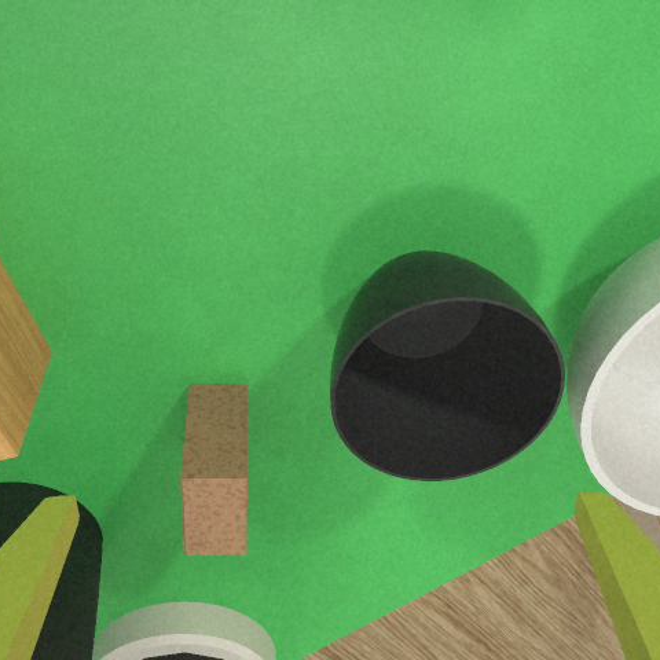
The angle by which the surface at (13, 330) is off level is 90 degrees.
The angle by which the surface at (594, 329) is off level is 82 degrees.
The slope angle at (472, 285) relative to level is 85 degrees.
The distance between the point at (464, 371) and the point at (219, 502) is 9.9 cm.
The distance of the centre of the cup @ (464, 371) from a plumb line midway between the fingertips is 7.4 cm.
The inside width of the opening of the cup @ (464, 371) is 7.0 cm.
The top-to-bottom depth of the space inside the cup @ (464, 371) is 4.9 cm.
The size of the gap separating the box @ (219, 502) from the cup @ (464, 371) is 3.5 cm.
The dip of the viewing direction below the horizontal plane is 55 degrees.
